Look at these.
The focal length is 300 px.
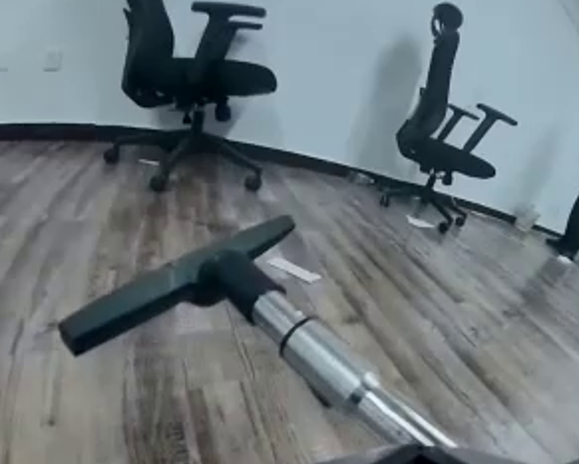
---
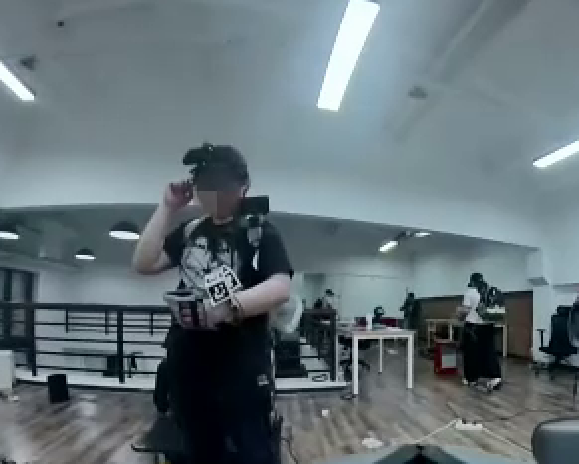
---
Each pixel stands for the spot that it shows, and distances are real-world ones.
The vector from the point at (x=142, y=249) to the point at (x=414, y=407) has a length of 269cm.
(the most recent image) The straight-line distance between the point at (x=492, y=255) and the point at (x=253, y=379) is 570cm.
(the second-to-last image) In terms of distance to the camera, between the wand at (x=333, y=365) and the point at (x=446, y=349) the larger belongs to the point at (x=446, y=349).
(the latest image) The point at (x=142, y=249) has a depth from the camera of 127cm.
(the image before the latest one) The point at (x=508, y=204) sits 273cm from the camera.
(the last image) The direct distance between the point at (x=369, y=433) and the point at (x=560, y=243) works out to 419cm.
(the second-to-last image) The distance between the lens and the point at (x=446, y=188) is 242cm.
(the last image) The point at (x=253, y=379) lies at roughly 105cm from the camera.
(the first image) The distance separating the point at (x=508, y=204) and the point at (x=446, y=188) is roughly 104cm.
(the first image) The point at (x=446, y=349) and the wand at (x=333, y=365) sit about 64cm from each other.
